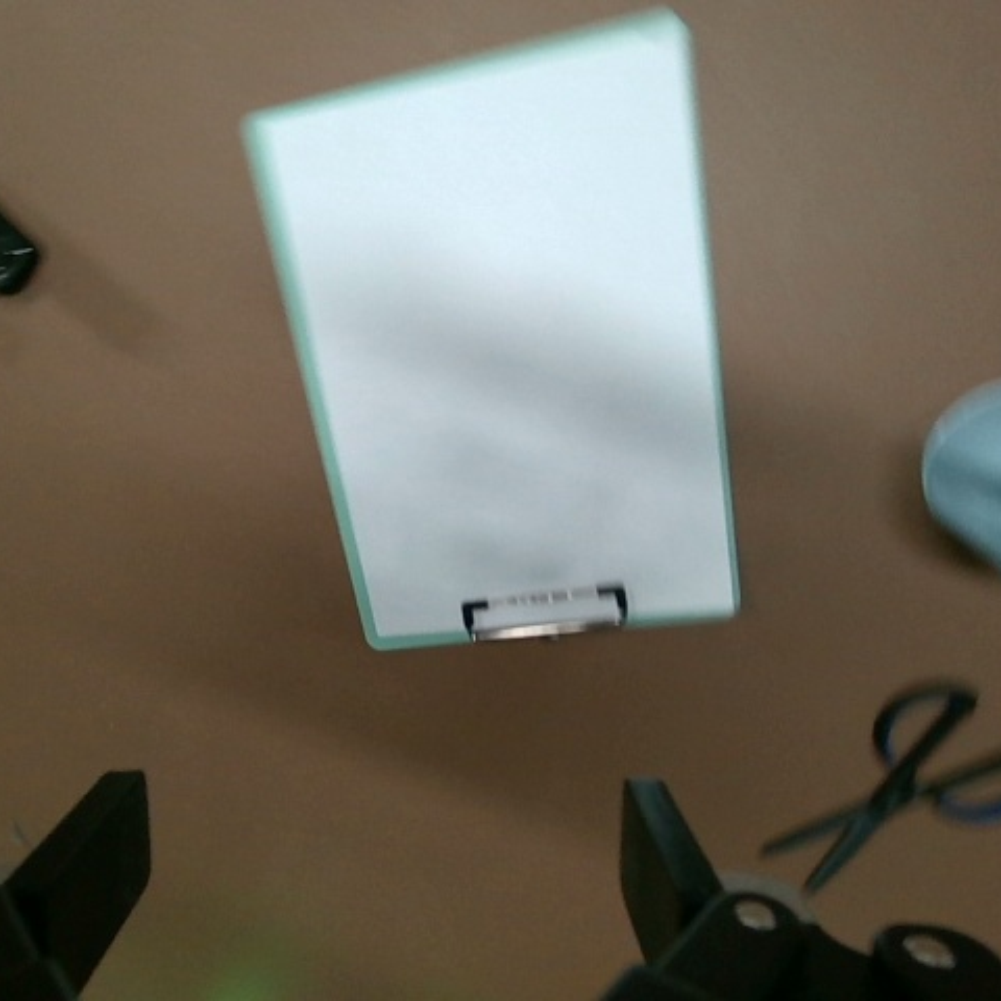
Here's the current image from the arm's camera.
Check whether the clipboard measures more than 10 centimeters from side to side. Return a boolean.
Answer: true
What depth would a depth sensor at the camera report for the scissors?
Answer: Around 47.3 centimeters.
